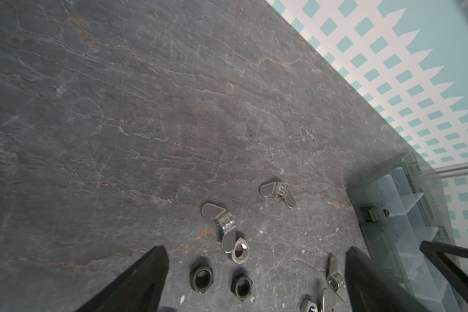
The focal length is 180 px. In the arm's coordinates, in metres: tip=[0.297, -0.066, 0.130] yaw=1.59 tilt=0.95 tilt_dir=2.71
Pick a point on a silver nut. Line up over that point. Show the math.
Silver nut: pixel (308, 307)
Where the gripper would land: (193, 243)
Gap right in the image: about 0.152 m
Gap up in the image: about -0.076 m
Image right, in the arm's axes = (cos(yaw), sin(yaw)) = (cos(1.59), sin(1.59)) = (-0.019, 1.000)
Image up, in the arm's axes = (-sin(yaw), cos(yaw)) = (-1.000, -0.019)
Move = gap right * image right + gap up * image up = 0.152 * (-0.019, 1.000) + (-0.076) * (-1.000, -0.019) = (0.073, 0.153) m
Goal = tip + move = (0.297, -0.066) + (0.073, 0.153) = (0.370, 0.087) m
Length of the move = sqrt(0.073^2 + 0.153^2) = 0.170 m
Lined up to begin with (within 0.02 m)? 0.170 >= 0.02, so no
